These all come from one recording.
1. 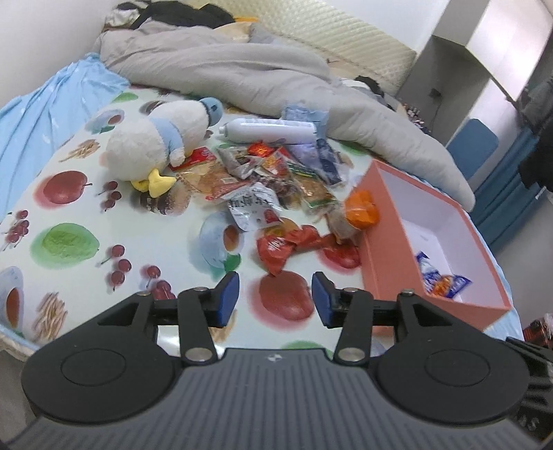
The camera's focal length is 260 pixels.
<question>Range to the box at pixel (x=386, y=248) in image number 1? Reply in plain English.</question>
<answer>Depth: 39.6 cm.</answer>
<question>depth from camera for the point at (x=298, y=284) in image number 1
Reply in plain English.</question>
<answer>It's about 37.9 cm away.</answer>
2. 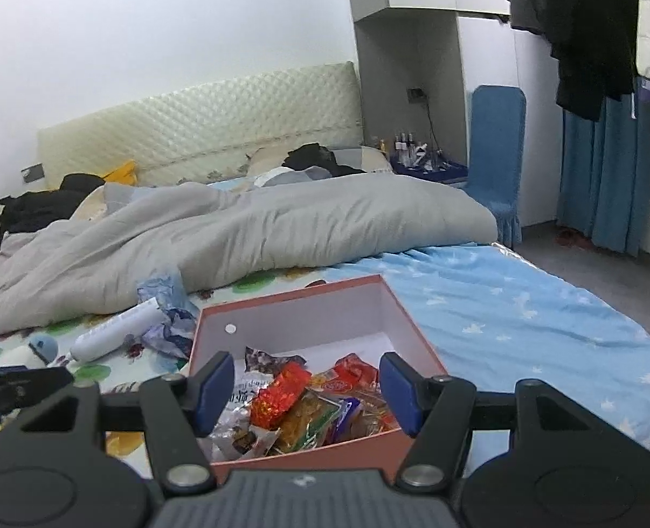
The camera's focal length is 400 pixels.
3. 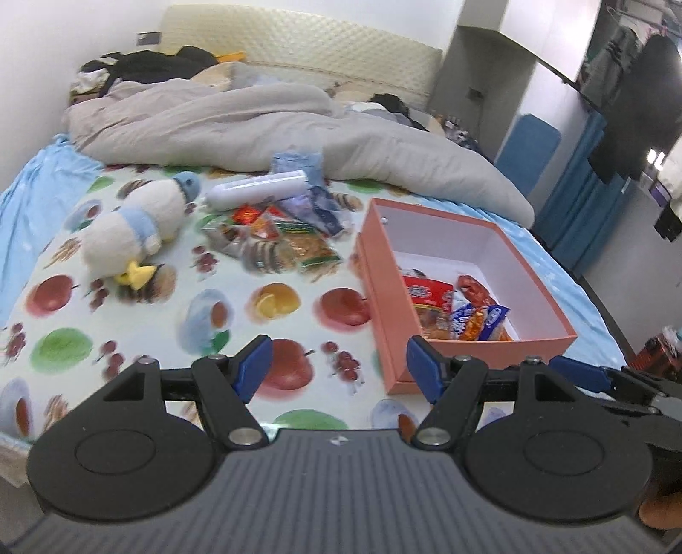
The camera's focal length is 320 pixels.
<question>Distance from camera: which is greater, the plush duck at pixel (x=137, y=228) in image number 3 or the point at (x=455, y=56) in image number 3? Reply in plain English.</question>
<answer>That's the point at (x=455, y=56) in image number 3.</answer>
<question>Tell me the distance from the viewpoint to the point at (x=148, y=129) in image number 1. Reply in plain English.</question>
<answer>I'd estimate 33.6 cm.</answer>
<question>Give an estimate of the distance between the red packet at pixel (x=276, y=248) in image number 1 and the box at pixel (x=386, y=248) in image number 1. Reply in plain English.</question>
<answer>I'd say 18.0 cm.</answer>
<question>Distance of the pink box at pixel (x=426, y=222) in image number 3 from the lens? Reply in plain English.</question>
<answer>Maybe 64.5 cm.</answer>
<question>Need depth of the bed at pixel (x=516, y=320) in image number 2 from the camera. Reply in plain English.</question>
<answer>The camera is 67.7 cm from the bed at pixel (x=516, y=320) in image number 2.</answer>
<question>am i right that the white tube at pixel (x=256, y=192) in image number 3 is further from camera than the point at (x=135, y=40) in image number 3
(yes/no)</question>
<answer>No.</answer>
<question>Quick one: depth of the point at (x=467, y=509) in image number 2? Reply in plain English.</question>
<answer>Roughly 4.8 cm.</answer>
